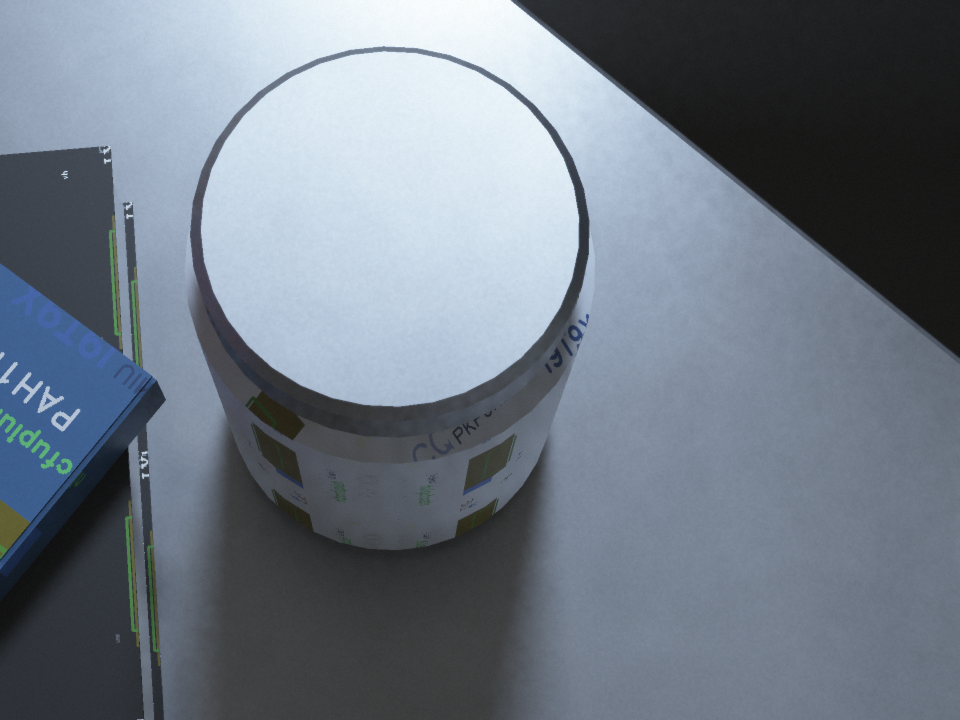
Which has more distance from the camera: the spot at 77,470 or the jar near 390,291? -> The spot at 77,470.
What is the distance between the camera and the spot at 262,250 in cm? -> Roughly 29.1 cm.
Given the spot at 411,537 and the spot at 534,360, return the one closer to the camera. -> The spot at 534,360.
